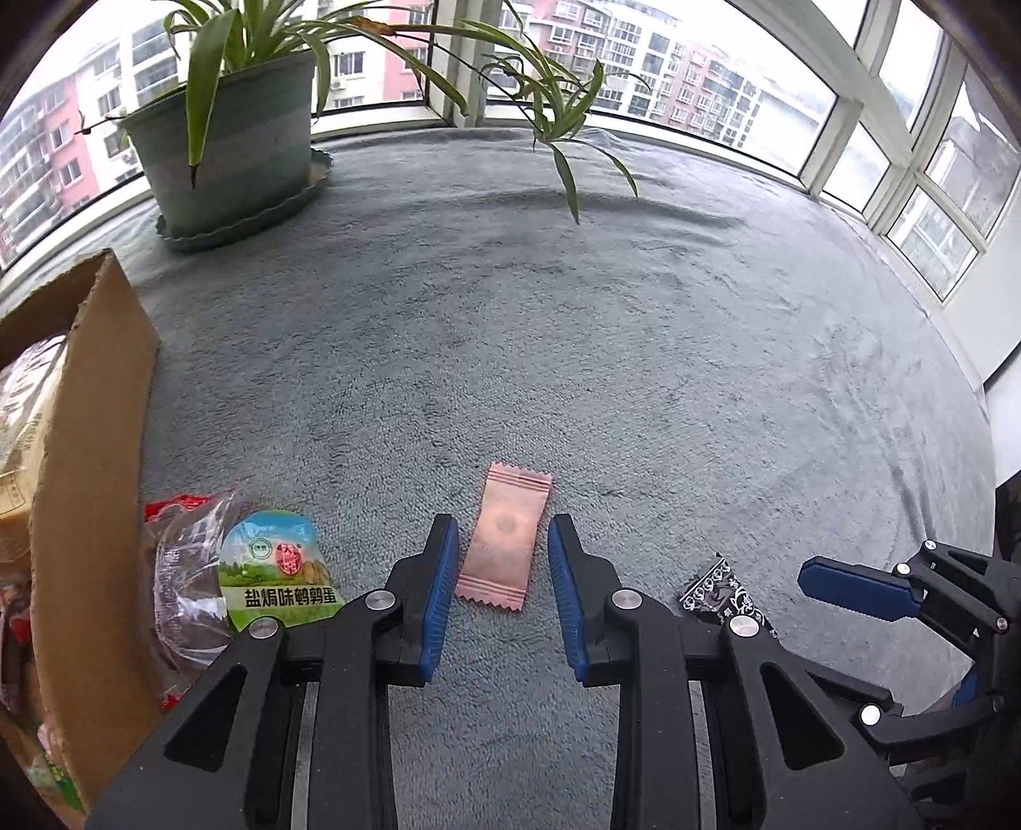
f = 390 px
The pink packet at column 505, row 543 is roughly 0.021 metres across.
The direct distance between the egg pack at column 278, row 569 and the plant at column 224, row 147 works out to 0.226 metres.
